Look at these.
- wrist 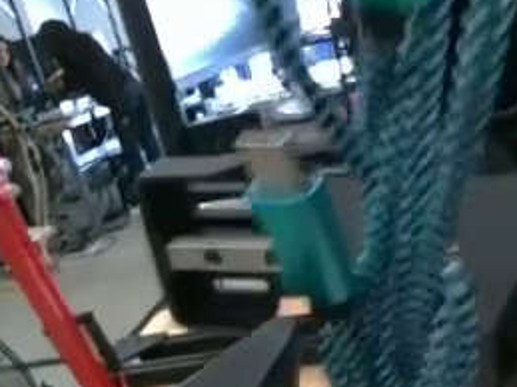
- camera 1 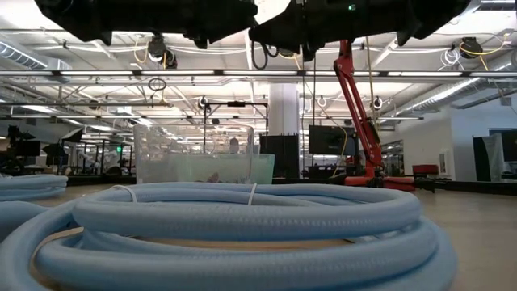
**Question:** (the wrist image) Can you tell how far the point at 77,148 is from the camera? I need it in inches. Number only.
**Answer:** 213.7

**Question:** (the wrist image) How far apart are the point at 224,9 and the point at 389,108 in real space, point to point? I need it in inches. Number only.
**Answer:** 41.3

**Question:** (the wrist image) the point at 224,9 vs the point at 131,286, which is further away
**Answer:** point at 131,286

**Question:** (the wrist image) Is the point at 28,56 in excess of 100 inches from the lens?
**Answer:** Yes.

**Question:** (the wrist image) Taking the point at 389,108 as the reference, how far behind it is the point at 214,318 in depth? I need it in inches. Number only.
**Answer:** 5.0

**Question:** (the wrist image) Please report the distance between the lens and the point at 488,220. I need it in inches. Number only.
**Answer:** 5.7

